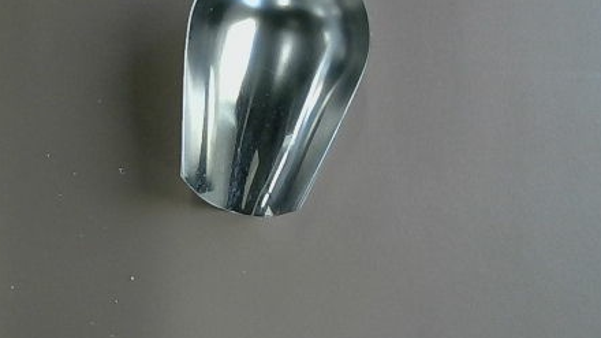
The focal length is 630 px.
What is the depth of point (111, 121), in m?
0.367
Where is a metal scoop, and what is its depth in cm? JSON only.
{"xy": [272, 81], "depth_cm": 34.4}
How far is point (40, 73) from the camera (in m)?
0.368
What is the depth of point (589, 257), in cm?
36.3
